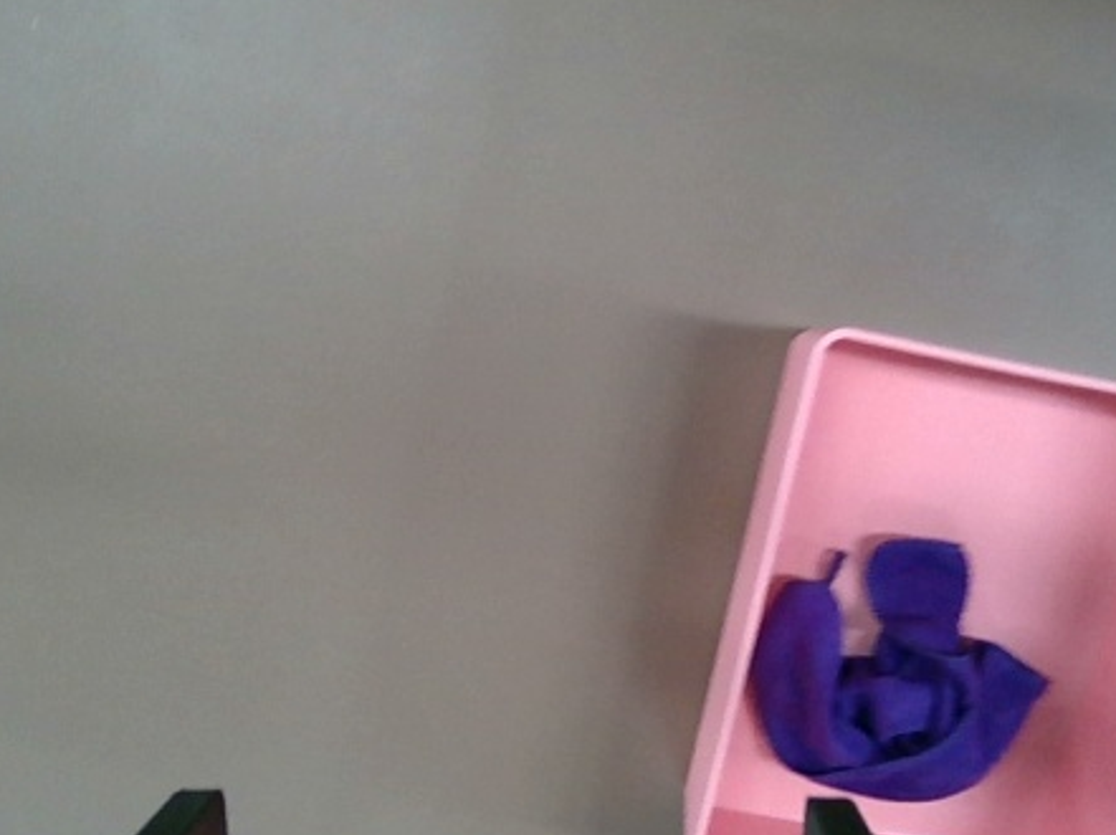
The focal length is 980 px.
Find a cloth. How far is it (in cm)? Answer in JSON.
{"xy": [907, 722], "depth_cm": 54.8}
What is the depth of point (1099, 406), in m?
0.554
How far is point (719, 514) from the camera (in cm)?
57.4
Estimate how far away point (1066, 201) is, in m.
0.531
